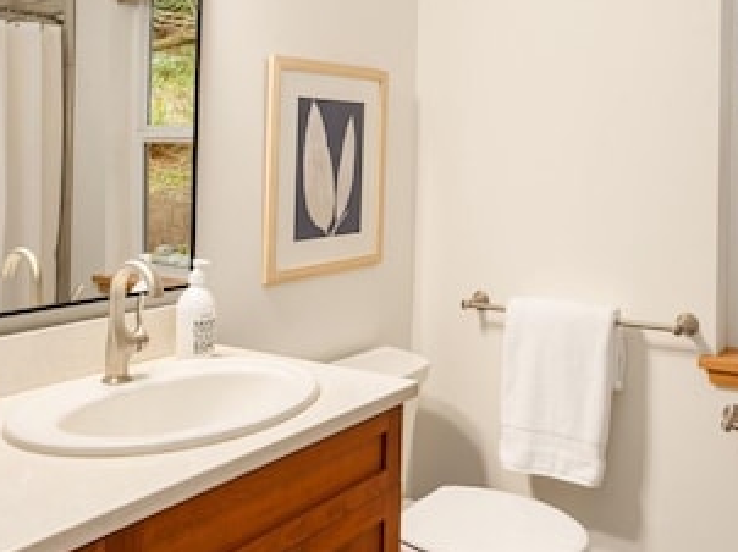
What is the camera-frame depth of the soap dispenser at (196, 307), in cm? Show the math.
Edges: (196, 258), (196, 356)
True size across the line of sight ~ 19.6 cm
Size in pixels = 356 - 258 = 98 px
Focal length ~ 800 px
Distance from the camera = focal length * true size / size in pixels = 800 * 19.6 / 98 = 160.0 cm
